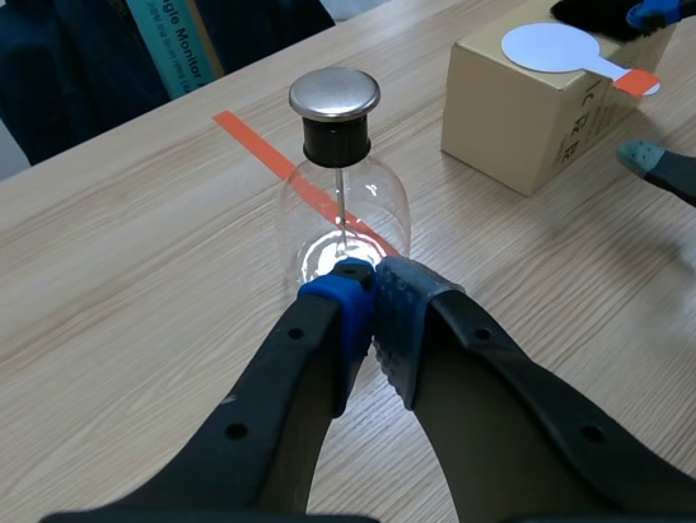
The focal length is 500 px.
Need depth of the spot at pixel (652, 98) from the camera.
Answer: In camera coordinates, the spot at pixel (652, 98) has a depth of 19 inches.
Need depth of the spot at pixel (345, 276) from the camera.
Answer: In camera coordinates, the spot at pixel (345, 276) has a depth of 5 inches.
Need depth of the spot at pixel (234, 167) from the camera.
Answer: In camera coordinates, the spot at pixel (234, 167) has a depth of 18 inches.
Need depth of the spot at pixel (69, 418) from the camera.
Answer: In camera coordinates, the spot at pixel (69, 418) has a depth of 13 inches.
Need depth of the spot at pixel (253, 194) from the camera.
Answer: In camera coordinates, the spot at pixel (253, 194) has a depth of 17 inches.
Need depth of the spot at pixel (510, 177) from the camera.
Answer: In camera coordinates, the spot at pixel (510, 177) has a depth of 16 inches.
